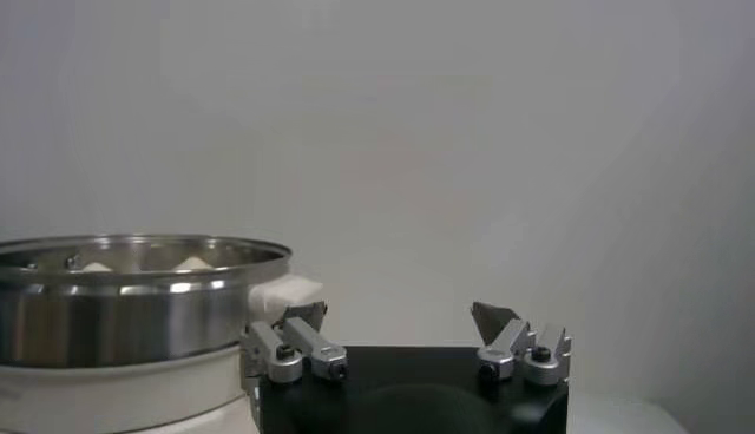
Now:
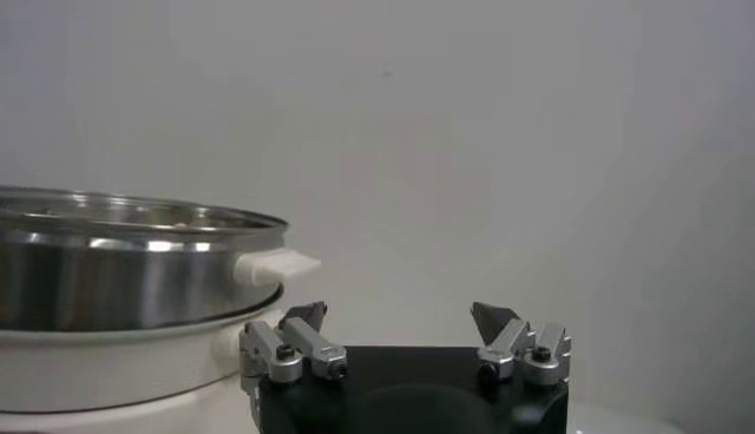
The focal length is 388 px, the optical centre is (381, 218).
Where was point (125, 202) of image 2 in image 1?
[143, 240]
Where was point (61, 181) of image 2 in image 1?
[76, 223]
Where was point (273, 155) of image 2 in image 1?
[272, 180]
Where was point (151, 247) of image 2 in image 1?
[173, 289]
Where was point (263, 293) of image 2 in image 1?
[274, 317]
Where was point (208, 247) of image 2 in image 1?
[223, 283]
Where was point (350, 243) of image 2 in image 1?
[352, 258]
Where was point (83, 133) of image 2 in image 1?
[94, 173]
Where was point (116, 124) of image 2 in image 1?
[124, 162]
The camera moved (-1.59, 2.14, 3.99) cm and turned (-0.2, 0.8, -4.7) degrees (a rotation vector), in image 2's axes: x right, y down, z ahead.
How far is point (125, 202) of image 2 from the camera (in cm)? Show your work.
Match in image 1: (143, 240)
Lens distortion: small
Corrected for the turn = (143, 240) rotated by (0.2, -0.8, 4.7) degrees = (135, 219)
Shift in y = 219 - 202 = 17 px
Pixels from centre = 219 - 218 = 1 px
Depth = (focal length × move down - pixels from centre × move ahead) / shift = (388 × 2.14 - 1 × 3.99) / 17 = (830.32 - 3.99) / 17 = 826.33 / 17 = 48.6 cm
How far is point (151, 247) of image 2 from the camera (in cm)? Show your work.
Match in image 1: (173, 289)
Lens distortion: small
Corrected for the turn = (173, 289) rotated by (0.2, -0.8, 4.7) degrees = (161, 271)
Shift in y = 271 - 247 = 24 px
Pixels from centre = 271 - 218 = 53 px
Depth = (focal length × move down - pixels from centre × move ahead) / shift = (388 × 2.14 - 53 × 3.99) / 24 = (830.32 - 211.47) / 24 = 618.85 / 24 = 25.8 cm
